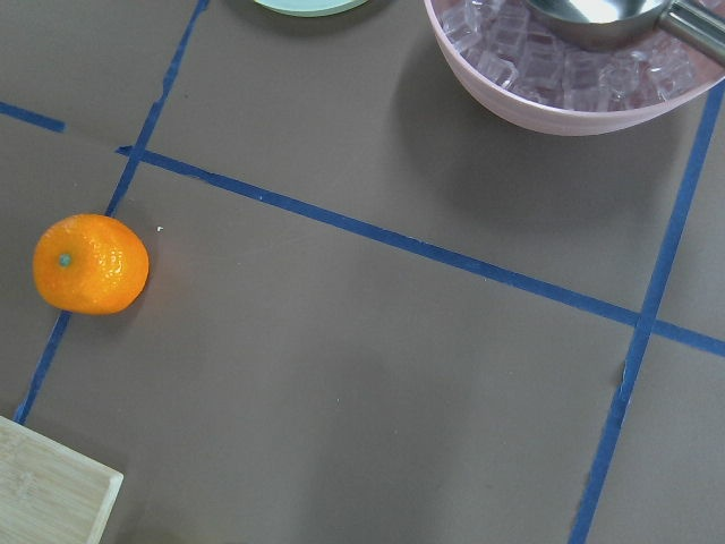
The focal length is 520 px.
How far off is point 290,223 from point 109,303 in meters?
0.140

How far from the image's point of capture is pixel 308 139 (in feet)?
1.330

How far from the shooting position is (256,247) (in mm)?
397

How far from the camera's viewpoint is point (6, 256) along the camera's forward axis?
0.424m

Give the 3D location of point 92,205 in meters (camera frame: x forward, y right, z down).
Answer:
(0.421, -0.218, -0.052)

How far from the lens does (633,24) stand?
0.933 feet

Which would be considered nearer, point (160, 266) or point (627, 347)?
point (627, 347)

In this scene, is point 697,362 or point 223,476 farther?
point 223,476

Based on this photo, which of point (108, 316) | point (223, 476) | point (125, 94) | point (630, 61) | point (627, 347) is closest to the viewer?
point (630, 61)

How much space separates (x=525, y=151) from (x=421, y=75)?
9.8 cm

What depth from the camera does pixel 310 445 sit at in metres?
0.369

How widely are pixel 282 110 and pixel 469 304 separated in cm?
20.8

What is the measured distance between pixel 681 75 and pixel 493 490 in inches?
11.34

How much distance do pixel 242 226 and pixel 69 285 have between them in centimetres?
12.5

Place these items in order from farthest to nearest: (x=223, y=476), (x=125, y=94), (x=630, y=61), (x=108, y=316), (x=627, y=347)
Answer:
(x=125, y=94)
(x=108, y=316)
(x=223, y=476)
(x=627, y=347)
(x=630, y=61)

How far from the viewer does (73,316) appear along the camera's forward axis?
1.339 ft

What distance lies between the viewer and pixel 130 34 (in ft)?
1.449

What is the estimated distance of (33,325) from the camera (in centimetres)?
41.1

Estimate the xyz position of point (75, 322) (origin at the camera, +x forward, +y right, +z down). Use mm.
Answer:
(407, -224, 41)

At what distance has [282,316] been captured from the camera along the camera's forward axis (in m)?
0.387

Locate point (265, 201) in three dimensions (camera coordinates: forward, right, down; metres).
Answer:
(0.403, -0.076, -0.053)

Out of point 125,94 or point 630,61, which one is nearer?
point 630,61

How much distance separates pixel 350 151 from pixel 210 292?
151 millimetres
